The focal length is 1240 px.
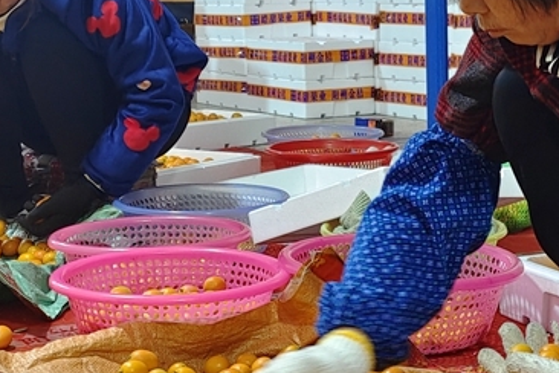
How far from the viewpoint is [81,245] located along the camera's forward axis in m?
2.79

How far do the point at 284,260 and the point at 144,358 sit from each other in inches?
21.9

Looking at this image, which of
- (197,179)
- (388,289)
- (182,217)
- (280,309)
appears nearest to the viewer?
(388,289)

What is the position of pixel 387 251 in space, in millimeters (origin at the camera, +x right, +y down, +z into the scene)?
(154, 93, 1774)

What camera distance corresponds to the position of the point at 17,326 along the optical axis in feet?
9.03

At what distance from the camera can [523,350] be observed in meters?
1.76

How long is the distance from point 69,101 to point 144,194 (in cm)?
33

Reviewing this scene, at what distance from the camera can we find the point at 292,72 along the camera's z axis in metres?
6.81

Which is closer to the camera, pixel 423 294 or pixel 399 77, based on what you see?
pixel 423 294

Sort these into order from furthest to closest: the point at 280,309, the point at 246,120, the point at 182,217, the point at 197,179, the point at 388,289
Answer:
the point at 246,120 → the point at 197,179 → the point at 182,217 → the point at 280,309 → the point at 388,289

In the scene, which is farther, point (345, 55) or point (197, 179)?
point (345, 55)

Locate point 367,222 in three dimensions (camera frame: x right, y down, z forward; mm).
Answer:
(130, 53, 1828)

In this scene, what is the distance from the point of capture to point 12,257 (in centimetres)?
321

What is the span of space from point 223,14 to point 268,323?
210 inches

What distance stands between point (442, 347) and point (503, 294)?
0.30m

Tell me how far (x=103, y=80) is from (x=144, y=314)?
110 centimetres

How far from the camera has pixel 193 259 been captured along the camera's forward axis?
8.73 feet

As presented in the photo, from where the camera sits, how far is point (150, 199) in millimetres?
3348

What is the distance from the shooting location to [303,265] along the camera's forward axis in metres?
2.32

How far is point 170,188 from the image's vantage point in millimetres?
3413

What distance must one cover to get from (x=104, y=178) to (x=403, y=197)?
152 centimetres

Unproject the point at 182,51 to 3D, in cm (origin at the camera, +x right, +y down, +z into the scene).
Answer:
(-27, -37, 344)
